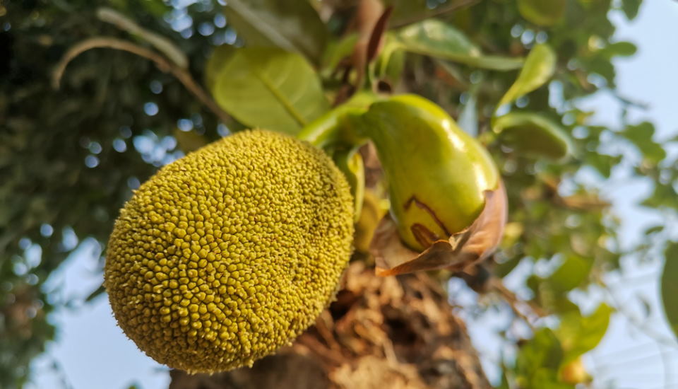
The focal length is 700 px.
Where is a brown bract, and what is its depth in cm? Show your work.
Location: (442, 250)
Opposite edges: (376, 262), (504, 223)
Apparent size = √((504 - 376)² + (262 - 223)²) = 134 px
Real size ≈ 7.1 cm
Depth = focal length · real size / apparent size = 700 · 7.1 / 134 = 37.1 cm
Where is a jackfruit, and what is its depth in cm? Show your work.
Location: (229, 251)
Opposite edges: (128, 336), (335, 166)
Apparent size = √((335 - 128)² + (336 - 166)²) = 268 px
Real size ≈ 12.7 cm
Depth = focal length · real size / apparent size = 700 · 12.7 / 268 = 33.2 cm
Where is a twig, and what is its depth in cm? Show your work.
Location: (147, 55)
Opposite edges: (72, 47), (229, 116)
Apparent size = √((229 - 72)² + (116 - 47)²) = 171 px
Real size ≈ 13.1 cm
Depth = focal length · real size / apparent size = 700 · 13.1 / 171 = 53.6 cm
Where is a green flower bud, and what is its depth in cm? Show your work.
Location: (429, 168)
Opposite edges: (395, 97), (458, 232)
Apparent size = √((458 - 395)² + (232 - 97)²) = 149 px
Real size ≈ 7.9 cm
Depth = focal length · real size / apparent size = 700 · 7.9 / 149 = 37.1 cm
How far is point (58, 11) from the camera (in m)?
0.528
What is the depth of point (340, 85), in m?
0.510
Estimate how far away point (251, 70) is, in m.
0.455
